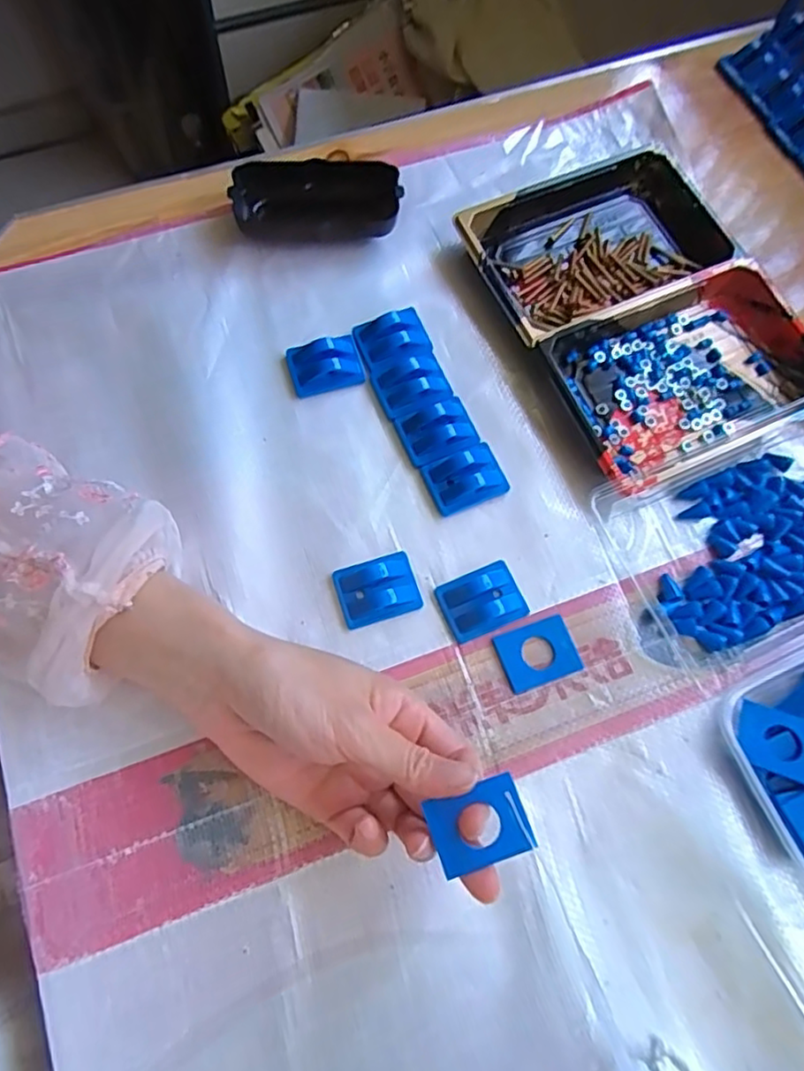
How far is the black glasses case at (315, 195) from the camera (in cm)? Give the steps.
Edges: (228, 197), (402, 197)
True size ≈ 11.6 cm
Apparent size = 402 - 228 = 174 px
Focal length ≈ 630 px
Distance = focal length · true size / apparent size = 630 · 11.6 / 174 = 42.0 cm
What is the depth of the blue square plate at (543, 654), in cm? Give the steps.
Edges: (501, 667), (573, 640)
True size ≈ 4.2 cm
Apparent size = √((573 - 501)² + (667 - 640)²) = 77 px
Distance = focal length · true size / apparent size = 630 · 4.2 / 77 = 34.4 cm
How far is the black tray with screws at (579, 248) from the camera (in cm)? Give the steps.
Edges: (488, 285), (699, 198)
True size ≈ 15.1 cm
Apparent size = √((699 - 488)² + (285 - 198)²) = 228 px
Distance = focal length · true size / apparent size = 630 · 15.1 / 228 = 41.7 cm
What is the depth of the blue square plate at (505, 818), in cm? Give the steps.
Edges: (431, 842), (524, 808)
True size ≈ 4.2 cm
Apparent size = √((524 - 431)² + (842 - 808)²) = 99 px
Distance = focal length · true size / apparent size = 630 · 4.2 / 99 = 26.7 cm
